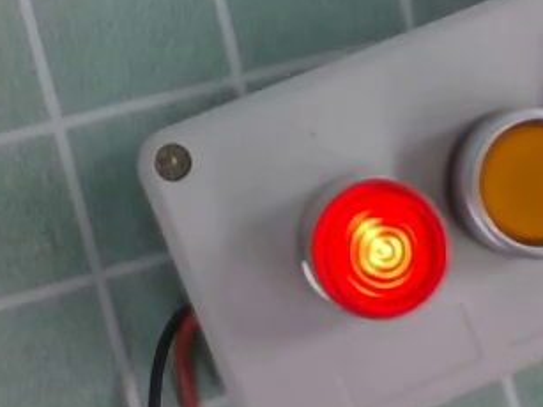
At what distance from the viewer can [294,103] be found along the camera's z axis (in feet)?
0.682

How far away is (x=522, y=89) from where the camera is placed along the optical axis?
0.209 meters

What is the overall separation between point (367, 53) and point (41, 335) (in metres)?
0.111

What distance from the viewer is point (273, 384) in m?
0.206

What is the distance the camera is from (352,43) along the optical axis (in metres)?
0.272

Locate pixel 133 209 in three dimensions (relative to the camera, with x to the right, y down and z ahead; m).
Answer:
(-0.034, 0.002, 0.267)

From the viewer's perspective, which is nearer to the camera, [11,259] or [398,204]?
[398,204]

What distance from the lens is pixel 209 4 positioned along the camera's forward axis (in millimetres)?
268

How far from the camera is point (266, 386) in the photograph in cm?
20.6

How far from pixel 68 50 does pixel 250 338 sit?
98mm

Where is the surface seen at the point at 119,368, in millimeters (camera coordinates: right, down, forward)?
(-38, 41, 267)

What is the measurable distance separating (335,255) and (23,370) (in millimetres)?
107

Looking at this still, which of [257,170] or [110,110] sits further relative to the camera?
[110,110]

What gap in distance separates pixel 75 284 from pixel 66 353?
0.017 m

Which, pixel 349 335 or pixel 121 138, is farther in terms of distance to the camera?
pixel 121 138

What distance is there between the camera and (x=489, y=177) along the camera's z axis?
0.200 meters

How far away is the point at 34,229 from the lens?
10.39 inches

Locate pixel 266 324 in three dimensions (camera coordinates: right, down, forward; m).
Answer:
(-0.001, 0.023, 0.206)

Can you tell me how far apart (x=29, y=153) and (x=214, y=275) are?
8.1 centimetres

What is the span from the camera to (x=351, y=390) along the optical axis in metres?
0.208

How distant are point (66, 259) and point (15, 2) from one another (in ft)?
0.212
